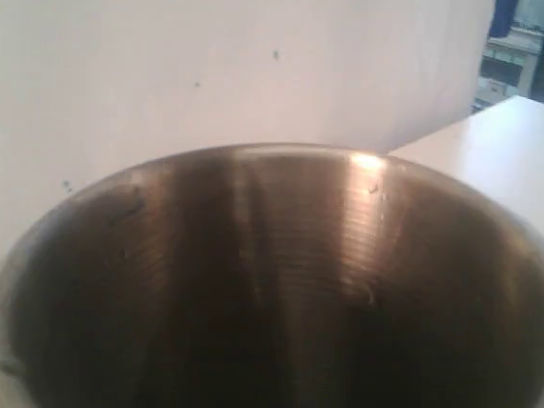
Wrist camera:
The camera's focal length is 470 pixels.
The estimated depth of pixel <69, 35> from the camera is 35.2 cm.
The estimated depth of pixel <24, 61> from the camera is 34.1 cm.
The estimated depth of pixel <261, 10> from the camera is 45.1 cm.
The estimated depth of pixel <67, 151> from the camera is 39.7 cm.
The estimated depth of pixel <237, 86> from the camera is 47.6 cm.
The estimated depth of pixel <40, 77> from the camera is 35.4 cm.
